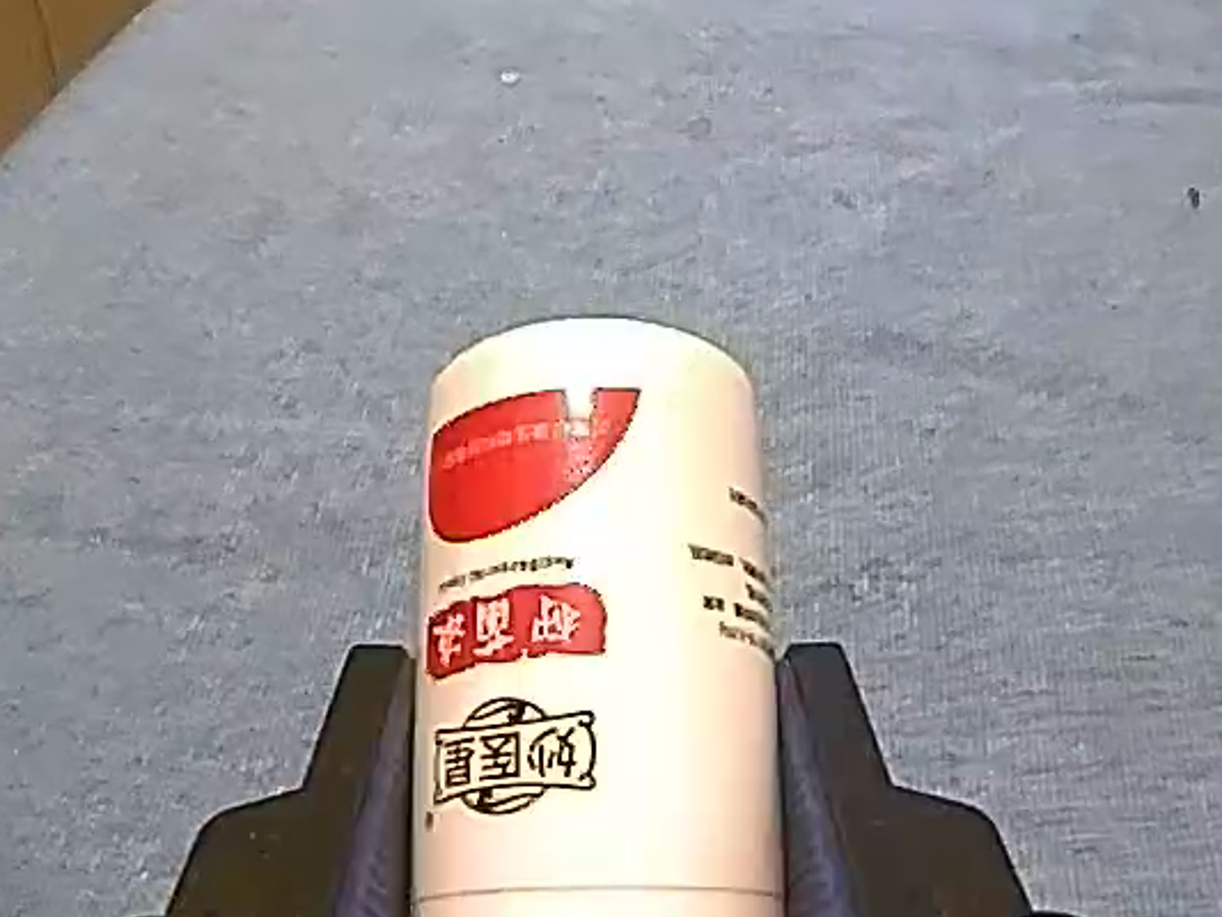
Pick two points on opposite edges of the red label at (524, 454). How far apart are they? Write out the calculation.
Physical size ~ 1.9 cm
Edges: (428, 494), (634, 411)
Size in pixels = sqrt((634 - 428)**2 + (494 - 411)**2) = 222 px
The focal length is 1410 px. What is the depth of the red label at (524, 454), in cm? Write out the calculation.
Depth = focal length * physical size / size in pixels = 1410 * 1.9 / 222 = 12.1 cm
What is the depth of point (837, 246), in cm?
28.7
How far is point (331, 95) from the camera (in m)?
0.352
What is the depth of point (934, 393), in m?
0.248
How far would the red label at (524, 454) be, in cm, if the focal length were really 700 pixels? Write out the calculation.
Depth = focal length * physical size / size in pixels = 700 * 1.9 / 222 = 6.0 cm
